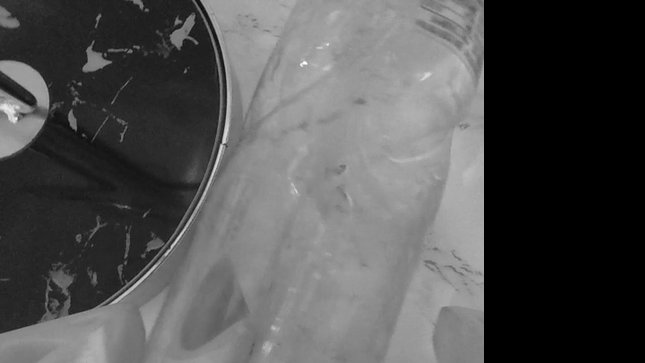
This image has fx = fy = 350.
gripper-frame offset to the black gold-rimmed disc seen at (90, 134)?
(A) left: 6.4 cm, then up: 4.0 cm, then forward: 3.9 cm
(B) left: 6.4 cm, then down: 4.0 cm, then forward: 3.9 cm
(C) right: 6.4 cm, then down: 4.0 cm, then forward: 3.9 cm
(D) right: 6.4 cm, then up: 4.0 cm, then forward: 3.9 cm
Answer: (A)
